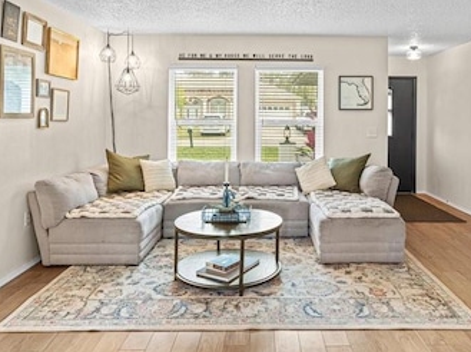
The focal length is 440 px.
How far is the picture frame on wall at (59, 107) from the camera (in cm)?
460.9
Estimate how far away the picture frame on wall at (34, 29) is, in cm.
406.2
